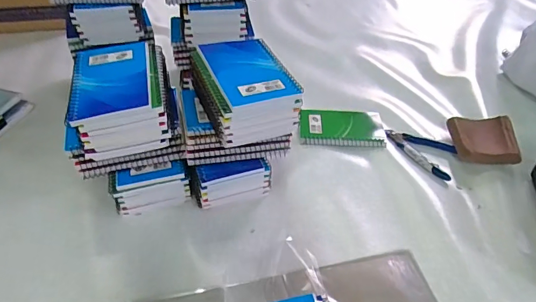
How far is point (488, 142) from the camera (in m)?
0.58
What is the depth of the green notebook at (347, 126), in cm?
63.9
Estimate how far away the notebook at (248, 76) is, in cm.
47.4
